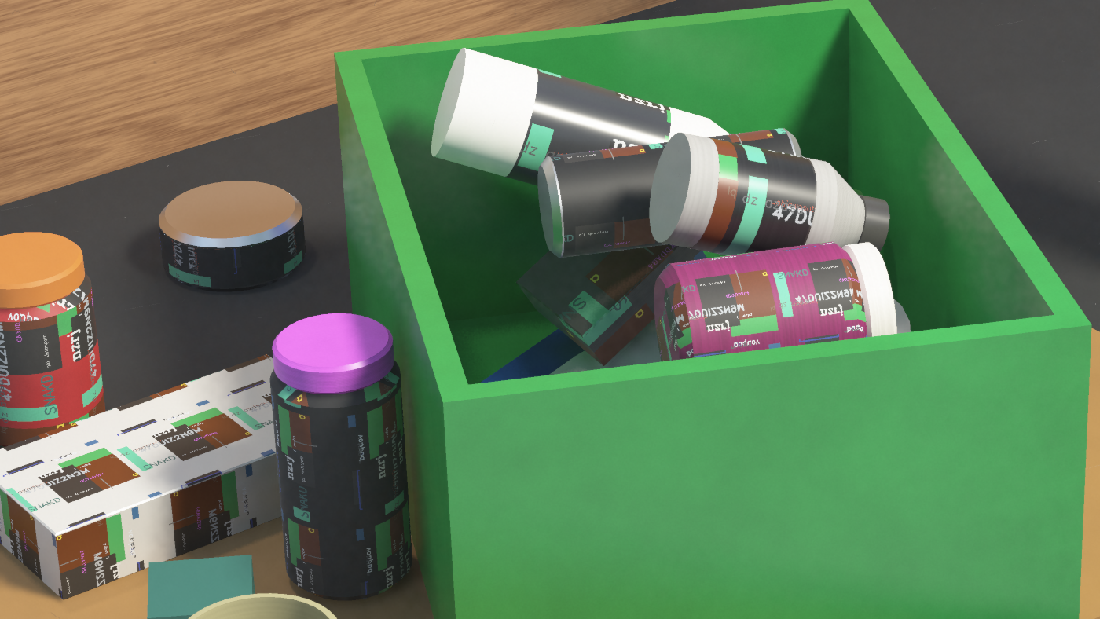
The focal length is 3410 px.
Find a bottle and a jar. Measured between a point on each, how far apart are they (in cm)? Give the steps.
Bottle: pixel (755, 200), depth ≈ 168.4 cm
Jar: pixel (341, 456), depth ≈ 164.2 cm
Gap in the image plane ≈ 23.8 cm
Depth gap = 168.4 - 164.2 = 4.2 cm
Straight-line distance = sqrt(gap in the image plane^2 + depth gap^2) = sqrt(23.8^2 + 4.2^2) = 24.2 cm
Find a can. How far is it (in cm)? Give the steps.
Pixel: (232, 236)
Edges: (160, 241), (303, 230)
Apparent span = sqrt((303 - 160)^2 + (241 - 230)^2) = 143 px
Actual span ≈ 8.3 cm
Depth = focal length * actual span / apparent span = 3410 * 8.3 / 143 = 197.9 cm
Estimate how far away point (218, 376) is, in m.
1.814
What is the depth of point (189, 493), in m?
1.718
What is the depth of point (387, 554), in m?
1.677
